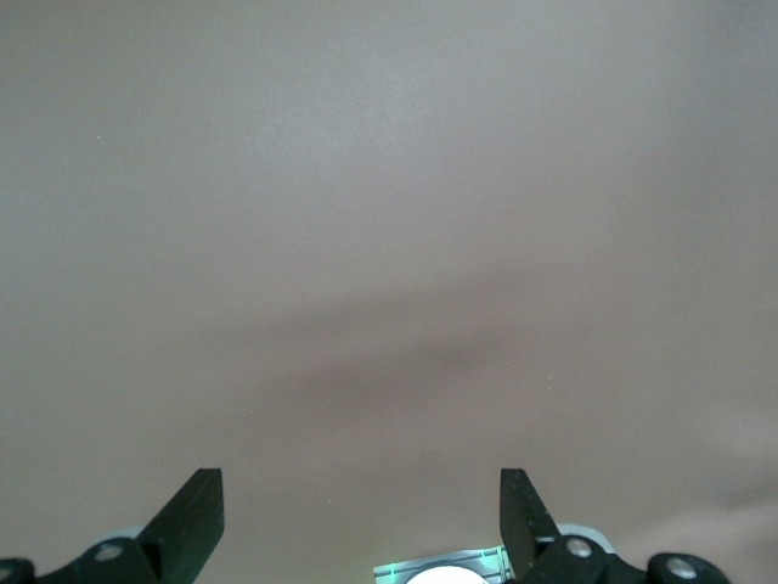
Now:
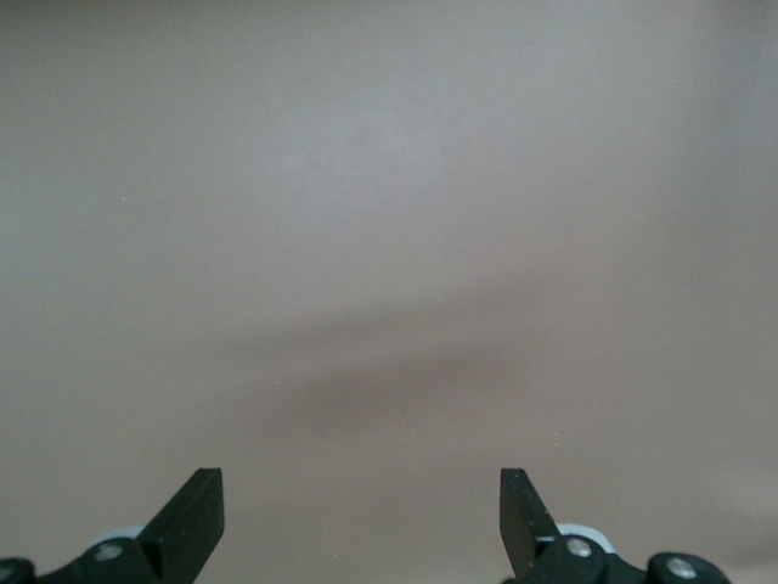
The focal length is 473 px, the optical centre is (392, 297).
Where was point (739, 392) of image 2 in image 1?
[736, 333]
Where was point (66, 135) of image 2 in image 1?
[31, 66]
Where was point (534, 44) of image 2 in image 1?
out of view
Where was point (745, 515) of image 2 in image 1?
[738, 456]
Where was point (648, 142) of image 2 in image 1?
[646, 69]
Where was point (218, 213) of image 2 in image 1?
[196, 150]
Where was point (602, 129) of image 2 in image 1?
[598, 55]
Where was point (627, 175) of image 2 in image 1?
[624, 105]
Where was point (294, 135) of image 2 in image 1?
[273, 65]
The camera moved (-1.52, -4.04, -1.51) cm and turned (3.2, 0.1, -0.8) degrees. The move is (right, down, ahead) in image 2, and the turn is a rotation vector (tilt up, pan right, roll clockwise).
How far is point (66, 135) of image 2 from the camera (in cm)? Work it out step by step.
In image 1: (31, 66)
Lens distortion: small
Without the rotation = (31, 66) rotated by (-3.2, -0.1, 0.8) degrees = (42, 93)
Disparity in y = 93 - 135 = -42 px
Pixels from centre = 93 - 297 = -204 px
Depth = (focal length · move down - pixels from centre · move ahead) / disparity = (473 · (-4.04) - (-204) · (-1.51)) / (-42) = (-1910.92 - 308.04) / (-42) = -2218.96 / (-42) = 52.8 cm
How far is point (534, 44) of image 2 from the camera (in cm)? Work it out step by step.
In image 1: out of view, so can't triangulate
Depth ≈ 53.5 cm
